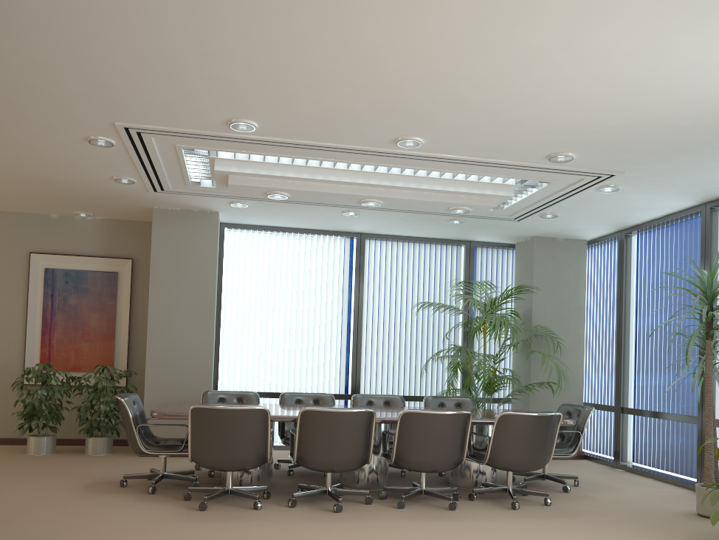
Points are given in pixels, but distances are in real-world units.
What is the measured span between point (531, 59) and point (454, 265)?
5721 millimetres

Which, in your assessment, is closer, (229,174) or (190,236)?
(229,174)

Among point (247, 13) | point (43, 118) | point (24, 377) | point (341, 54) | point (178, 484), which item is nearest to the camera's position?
point (247, 13)

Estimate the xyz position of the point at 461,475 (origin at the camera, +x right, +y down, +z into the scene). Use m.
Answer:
(1.03, 2.06, 6.39)

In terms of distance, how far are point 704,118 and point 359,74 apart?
2501mm

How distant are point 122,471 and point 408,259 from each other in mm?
4789

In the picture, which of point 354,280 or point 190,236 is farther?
point 354,280

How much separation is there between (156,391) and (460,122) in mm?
4982

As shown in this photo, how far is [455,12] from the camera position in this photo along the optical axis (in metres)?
3.49

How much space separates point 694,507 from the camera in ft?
19.2

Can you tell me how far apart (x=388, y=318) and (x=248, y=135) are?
4.44m

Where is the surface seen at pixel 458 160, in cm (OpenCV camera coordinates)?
(87, -95, 585)

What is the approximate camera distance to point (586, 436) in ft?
29.8

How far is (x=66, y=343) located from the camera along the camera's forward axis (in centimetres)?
852

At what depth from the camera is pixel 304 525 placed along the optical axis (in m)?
4.69

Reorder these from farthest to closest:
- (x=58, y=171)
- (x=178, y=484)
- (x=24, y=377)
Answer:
(x=24, y=377)
(x=58, y=171)
(x=178, y=484)

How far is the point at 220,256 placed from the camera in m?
8.82

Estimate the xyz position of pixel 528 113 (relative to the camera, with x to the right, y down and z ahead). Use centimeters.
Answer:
(120, -110, 477)

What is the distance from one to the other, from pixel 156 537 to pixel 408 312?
18.4 feet

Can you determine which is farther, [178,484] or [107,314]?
[107,314]

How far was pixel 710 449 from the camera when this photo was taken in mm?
5473

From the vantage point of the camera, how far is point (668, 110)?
15.2 feet

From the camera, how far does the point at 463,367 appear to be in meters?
9.11
